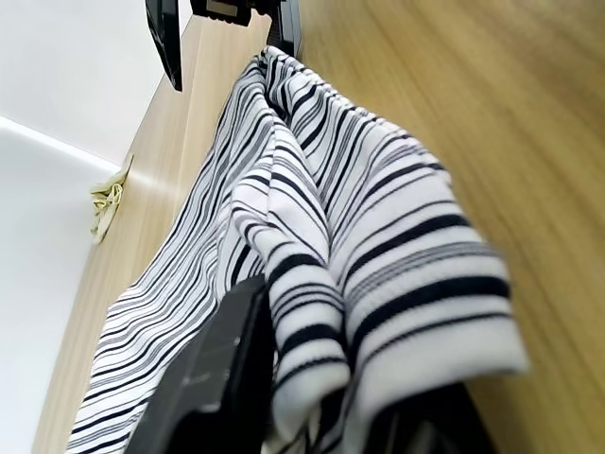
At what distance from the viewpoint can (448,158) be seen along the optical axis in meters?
0.095

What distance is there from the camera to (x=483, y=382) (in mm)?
71

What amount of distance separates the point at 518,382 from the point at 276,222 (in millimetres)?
77

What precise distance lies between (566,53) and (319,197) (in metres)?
0.084

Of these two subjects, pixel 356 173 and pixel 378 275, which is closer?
pixel 378 275

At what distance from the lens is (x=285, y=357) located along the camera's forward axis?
63 mm

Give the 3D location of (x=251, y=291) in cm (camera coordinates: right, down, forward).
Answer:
(-1.4, 1.2, 7.3)

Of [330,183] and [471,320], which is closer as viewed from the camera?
[471,320]

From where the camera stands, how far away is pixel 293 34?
0.640 feet

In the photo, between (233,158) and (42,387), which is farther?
(42,387)

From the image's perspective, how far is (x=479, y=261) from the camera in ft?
0.205

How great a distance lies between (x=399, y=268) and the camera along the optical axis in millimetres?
66

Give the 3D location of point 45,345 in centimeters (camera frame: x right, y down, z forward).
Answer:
(-52.5, 20.0, 57.1)

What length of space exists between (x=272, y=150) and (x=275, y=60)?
76 millimetres

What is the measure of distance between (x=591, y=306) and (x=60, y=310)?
2.728 ft

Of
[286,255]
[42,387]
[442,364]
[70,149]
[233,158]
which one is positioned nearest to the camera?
[442,364]

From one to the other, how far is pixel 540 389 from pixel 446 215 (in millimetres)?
44

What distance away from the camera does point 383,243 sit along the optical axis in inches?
2.82

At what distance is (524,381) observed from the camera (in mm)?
66

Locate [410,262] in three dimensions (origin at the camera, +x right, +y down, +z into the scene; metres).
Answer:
(0.024, 0.004, 0.065)

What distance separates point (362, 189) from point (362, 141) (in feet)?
0.076

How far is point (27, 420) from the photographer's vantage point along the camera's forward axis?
0.488 m

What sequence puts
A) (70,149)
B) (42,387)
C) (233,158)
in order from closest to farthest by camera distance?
(233,158), (42,387), (70,149)
